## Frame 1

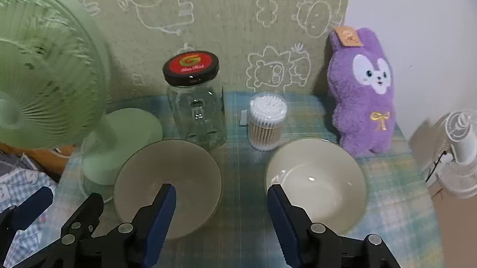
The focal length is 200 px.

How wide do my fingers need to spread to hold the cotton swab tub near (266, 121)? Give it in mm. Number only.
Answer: 53
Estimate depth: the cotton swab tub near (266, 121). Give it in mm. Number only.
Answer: 266
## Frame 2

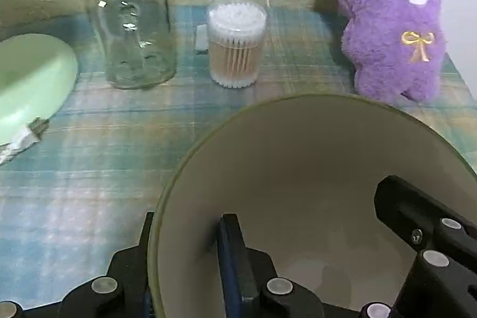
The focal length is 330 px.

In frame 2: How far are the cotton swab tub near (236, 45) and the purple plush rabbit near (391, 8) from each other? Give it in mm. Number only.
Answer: 162
